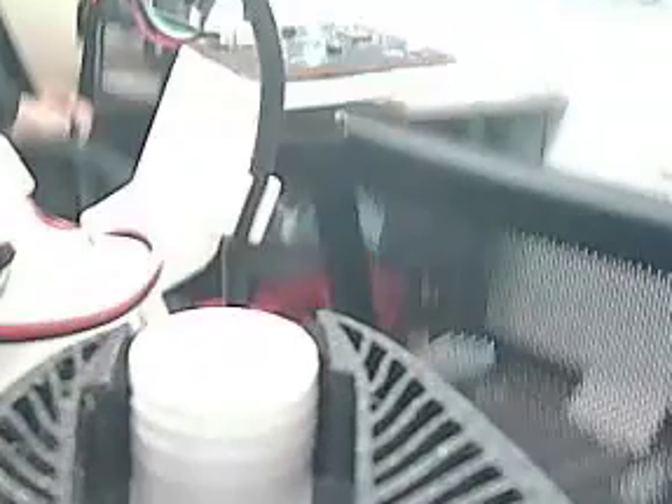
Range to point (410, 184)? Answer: Around 60.5 cm.
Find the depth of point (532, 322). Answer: Around 60.3 cm.
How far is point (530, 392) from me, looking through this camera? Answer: Around 62.5 cm.
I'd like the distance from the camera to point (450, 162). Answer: Around 58.4 cm.
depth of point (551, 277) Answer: Around 58.0 cm.
